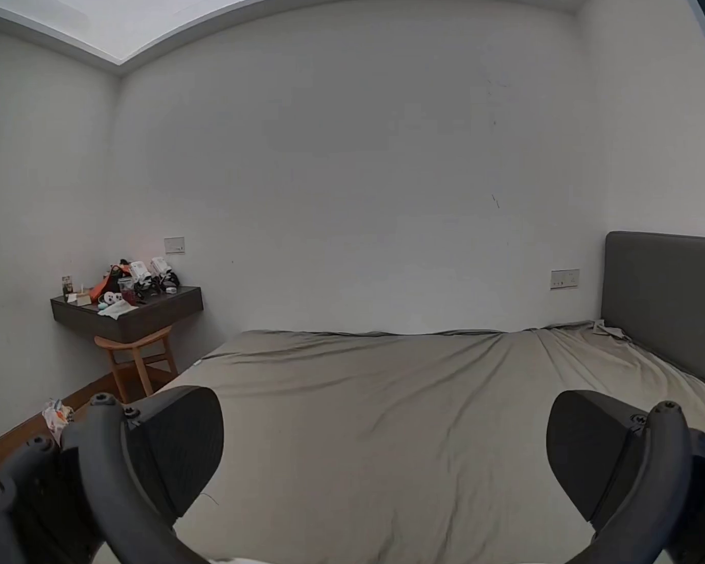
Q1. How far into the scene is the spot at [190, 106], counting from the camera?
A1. Approximately 1.369 meters.

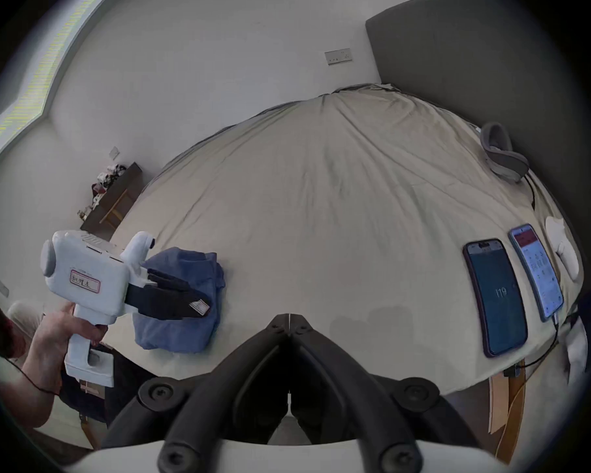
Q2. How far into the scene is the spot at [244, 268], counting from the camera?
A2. Approximately 0.306 meters.

